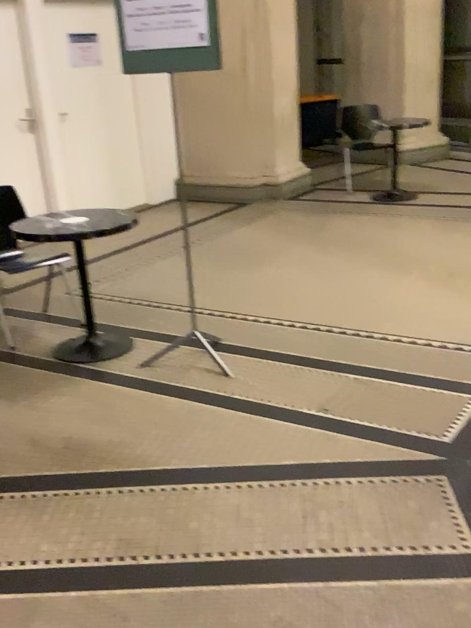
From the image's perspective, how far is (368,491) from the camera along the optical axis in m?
2.78

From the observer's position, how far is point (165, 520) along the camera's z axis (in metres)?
2.71

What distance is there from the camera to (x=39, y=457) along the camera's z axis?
3.18 metres

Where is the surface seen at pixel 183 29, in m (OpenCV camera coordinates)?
(-0.23, -1.26, 3.53)

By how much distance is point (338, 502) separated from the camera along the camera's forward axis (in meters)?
2.74

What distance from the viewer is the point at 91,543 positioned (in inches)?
103

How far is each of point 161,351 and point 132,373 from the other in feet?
0.99

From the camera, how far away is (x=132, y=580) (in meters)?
2.40

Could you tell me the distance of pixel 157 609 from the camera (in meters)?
2.25

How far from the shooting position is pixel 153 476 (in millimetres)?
2993

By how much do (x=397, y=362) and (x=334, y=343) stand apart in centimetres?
42

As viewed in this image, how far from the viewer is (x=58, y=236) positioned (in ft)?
13.3

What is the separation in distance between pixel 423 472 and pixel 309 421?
2.03 feet

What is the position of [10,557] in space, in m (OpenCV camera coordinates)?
(-0.74, 0.80, 2.55)

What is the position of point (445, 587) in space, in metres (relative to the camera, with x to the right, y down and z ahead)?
(0.61, 0.80, 2.27)
